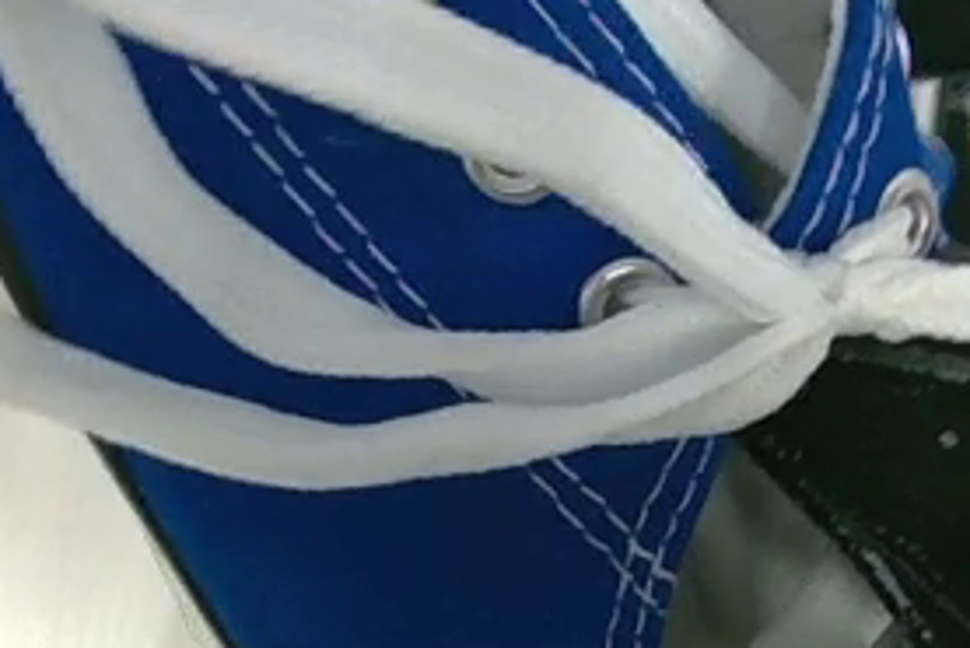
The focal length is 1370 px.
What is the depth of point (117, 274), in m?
0.120
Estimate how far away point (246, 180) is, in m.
0.116
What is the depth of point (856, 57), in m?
0.112
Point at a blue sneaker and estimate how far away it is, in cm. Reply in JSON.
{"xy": [404, 82], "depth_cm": 9.7}
